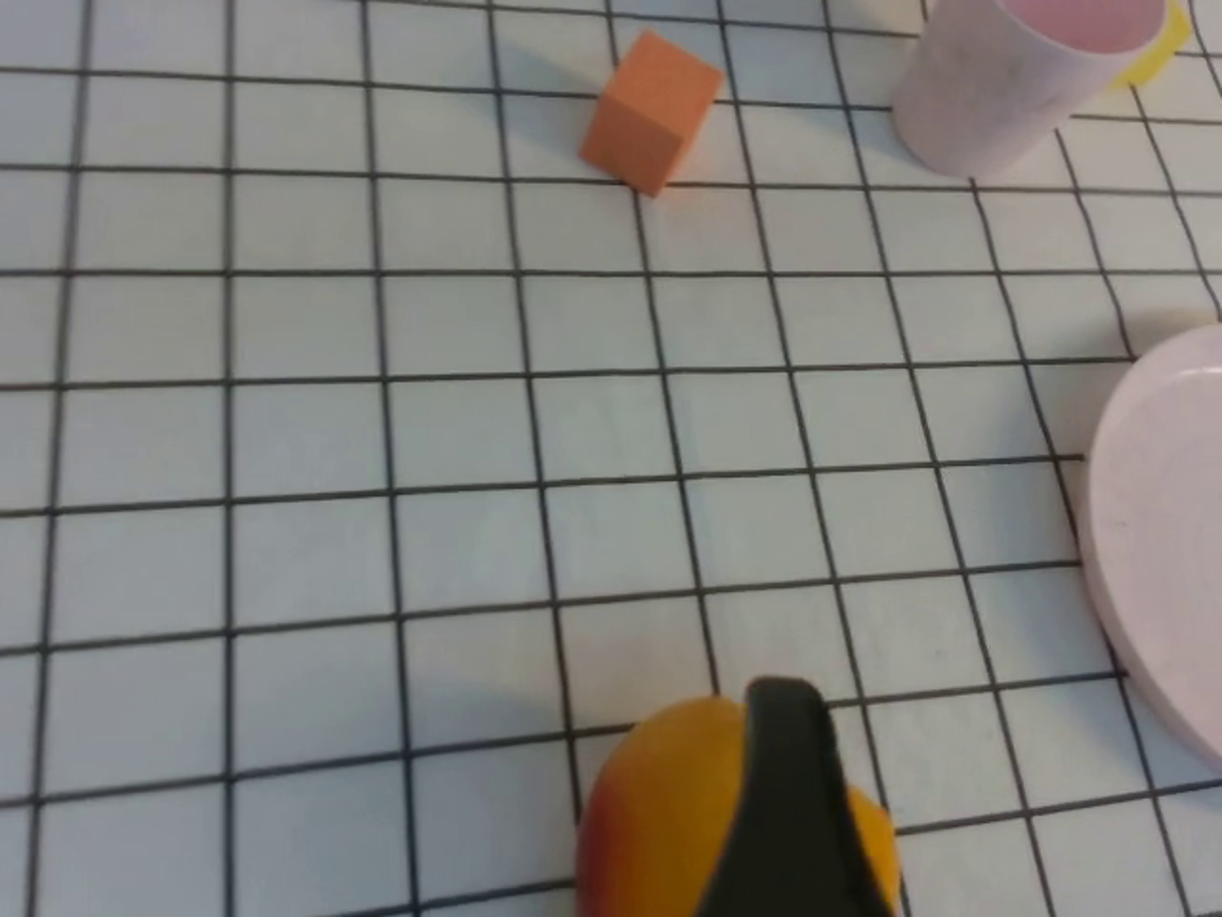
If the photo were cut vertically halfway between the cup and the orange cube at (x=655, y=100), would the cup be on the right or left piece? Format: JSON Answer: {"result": "right"}
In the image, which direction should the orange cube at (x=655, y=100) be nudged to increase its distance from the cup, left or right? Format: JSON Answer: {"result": "left"}
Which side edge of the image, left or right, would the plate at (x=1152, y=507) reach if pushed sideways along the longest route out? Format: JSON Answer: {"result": "left"}
